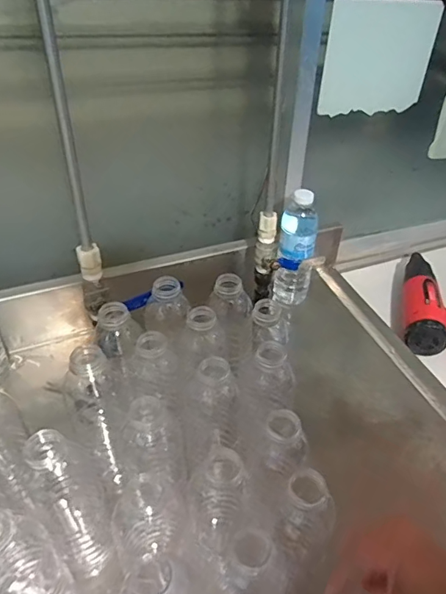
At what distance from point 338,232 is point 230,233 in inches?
7.83

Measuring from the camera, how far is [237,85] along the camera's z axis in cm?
88.6

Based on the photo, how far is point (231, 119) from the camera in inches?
36.72

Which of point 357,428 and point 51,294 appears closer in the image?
point 357,428

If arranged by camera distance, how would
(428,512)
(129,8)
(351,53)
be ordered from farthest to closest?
(129,8) → (351,53) → (428,512)

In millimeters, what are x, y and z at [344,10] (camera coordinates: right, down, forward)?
(175, -411, 624)

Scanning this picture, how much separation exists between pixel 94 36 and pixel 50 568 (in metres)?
0.761

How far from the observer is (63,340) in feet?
2.405

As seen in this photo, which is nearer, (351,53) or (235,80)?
(351,53)

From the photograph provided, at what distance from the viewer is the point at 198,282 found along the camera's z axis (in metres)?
0.757

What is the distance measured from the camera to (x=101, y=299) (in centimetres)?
61.9

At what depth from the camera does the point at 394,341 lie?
0.729m

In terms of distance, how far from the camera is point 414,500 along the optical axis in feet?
1.870

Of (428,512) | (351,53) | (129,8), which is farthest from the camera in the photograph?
(129,8)

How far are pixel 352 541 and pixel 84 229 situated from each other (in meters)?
0.436

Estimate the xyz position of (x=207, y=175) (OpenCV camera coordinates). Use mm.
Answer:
(-22, -204, 767)

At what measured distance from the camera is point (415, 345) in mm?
751

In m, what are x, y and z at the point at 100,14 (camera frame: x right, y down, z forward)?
(-0.195, -0.462, 0.756)

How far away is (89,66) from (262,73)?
315 millimetres

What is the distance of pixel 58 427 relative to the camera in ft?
2.136

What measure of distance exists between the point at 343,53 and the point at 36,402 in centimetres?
67.6

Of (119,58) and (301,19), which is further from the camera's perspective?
(119,58)

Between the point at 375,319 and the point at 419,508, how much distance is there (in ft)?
1.015
